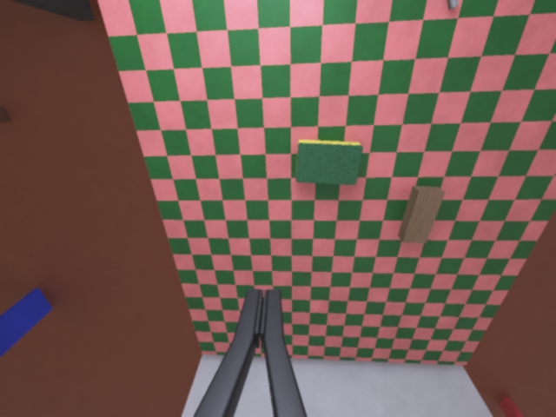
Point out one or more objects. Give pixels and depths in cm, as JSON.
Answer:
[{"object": "sponge", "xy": [327, 162], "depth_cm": 38.4}, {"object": "block", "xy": [420, 214], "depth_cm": 42.3}]

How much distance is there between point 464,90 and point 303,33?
25.1 centimetres

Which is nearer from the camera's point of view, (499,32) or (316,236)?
(499,32)

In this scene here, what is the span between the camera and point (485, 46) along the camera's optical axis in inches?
12.86

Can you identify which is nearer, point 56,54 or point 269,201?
point 269,201

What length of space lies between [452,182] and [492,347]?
2.205 m

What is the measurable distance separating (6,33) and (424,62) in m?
1.664

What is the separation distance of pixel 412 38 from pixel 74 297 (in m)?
2.482

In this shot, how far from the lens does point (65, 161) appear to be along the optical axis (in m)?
1.308

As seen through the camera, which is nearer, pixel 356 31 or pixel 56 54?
pixel 356 31

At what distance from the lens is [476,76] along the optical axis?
1.126 ft

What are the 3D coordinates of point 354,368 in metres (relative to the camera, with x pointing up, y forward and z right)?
(-0.461, 0.685, 0.221)

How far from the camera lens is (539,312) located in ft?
5.292

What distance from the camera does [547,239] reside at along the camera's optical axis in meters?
1.353

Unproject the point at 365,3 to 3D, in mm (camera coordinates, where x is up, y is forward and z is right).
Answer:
(269, 313, 115)

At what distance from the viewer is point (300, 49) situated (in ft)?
1.119

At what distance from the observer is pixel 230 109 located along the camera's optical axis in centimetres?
38.4

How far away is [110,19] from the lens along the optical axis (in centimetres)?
33.8
